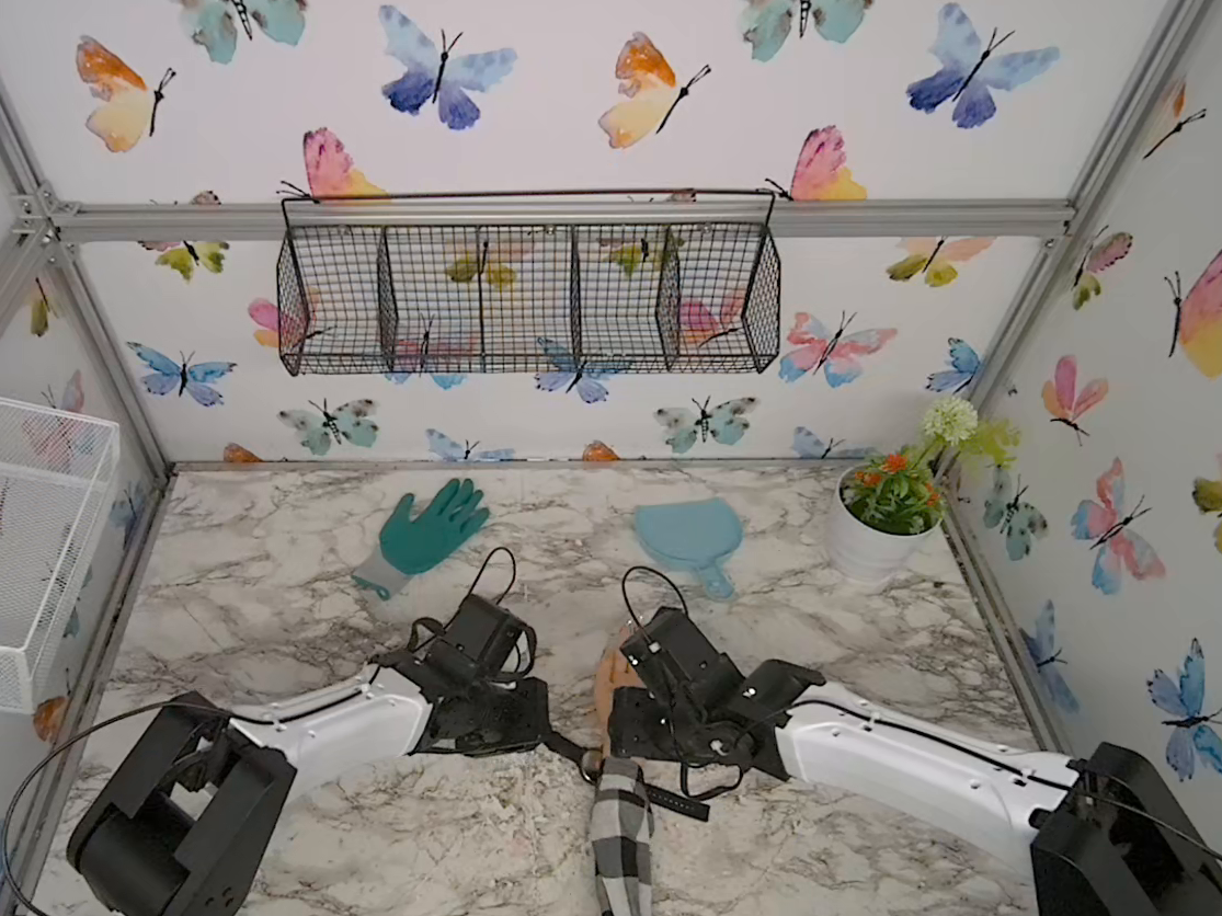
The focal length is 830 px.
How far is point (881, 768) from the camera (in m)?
0.537
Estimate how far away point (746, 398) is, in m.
1.191
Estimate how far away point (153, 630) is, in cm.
106.1
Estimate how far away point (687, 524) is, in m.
1.161
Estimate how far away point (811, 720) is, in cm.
58.0
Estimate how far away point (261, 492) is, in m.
1.213
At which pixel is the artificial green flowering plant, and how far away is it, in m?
(880, 491), 0.974 m
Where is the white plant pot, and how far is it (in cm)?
(887, 524), 103.1 cm
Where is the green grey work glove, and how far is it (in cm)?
(410, 545), 113.5 cm
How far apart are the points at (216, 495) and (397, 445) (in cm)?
27.3
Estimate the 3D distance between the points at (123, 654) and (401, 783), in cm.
40.0
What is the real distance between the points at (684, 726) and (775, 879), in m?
0.278
